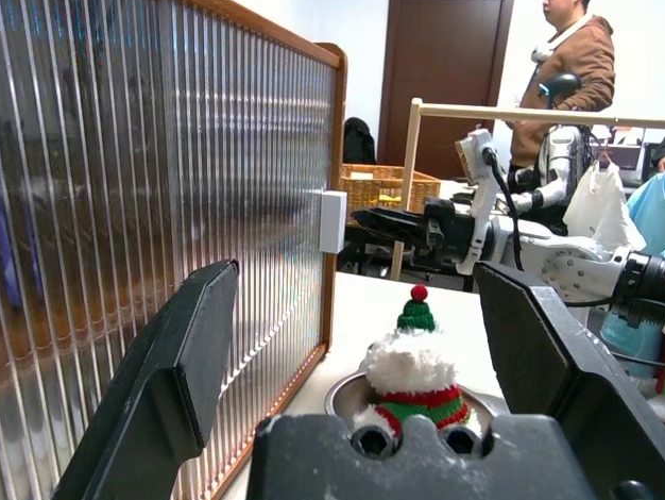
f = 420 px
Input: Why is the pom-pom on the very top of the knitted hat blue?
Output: It isn't blue; the pom-pom on top is red.
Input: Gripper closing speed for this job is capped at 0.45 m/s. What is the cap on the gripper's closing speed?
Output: 0.45 m/s
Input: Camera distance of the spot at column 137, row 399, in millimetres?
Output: 63 mm
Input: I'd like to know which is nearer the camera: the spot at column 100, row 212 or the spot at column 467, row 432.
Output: The spot at column 467, row 432
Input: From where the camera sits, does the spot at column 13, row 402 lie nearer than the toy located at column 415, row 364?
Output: Yes
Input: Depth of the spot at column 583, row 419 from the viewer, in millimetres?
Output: 69 mm
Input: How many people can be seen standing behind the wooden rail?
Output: There is one person standing there.
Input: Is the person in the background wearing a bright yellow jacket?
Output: No, the person is wearing a brown top.
